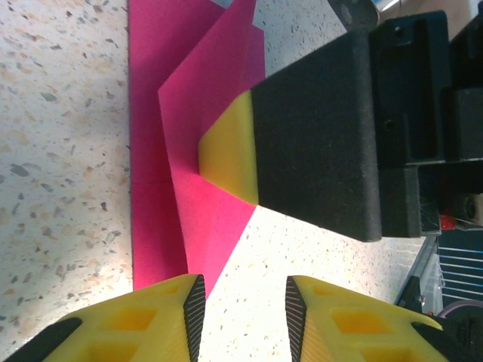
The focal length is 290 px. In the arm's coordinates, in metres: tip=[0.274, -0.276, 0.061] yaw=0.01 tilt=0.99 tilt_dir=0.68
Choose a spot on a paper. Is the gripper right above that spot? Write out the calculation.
Paper: at (186, 229)
Where the gripper would land: (155, 265)
Error right in the picture ≈ 0.015 m
Error up in the picture ≈ 0.014 m
Picture right, in the arm's axes = (cos(yaw), sin(yaw)) = (cos(0.01), sin(0.01)) = (1.000, 0.010)
Picture up, in the arm's axes = (-sin(yaw), cos(yaw)) = (-0.010, 1.000)
Move = error right × picture right + error up × picture up = 0.015 × (1.000, 0.010) + 0.014 × (-0.010, 1.000) = (0.015, 0.014) m
Target = tip + move = (0.274, -0.276) + (0.015, 0.014) = (0.289, -0.262) m
Length of the move = √(0.015² + 0.014²) = 0.021 m
Lined up (within 0.02 m)? 0.021 ≥ 0.02, so no
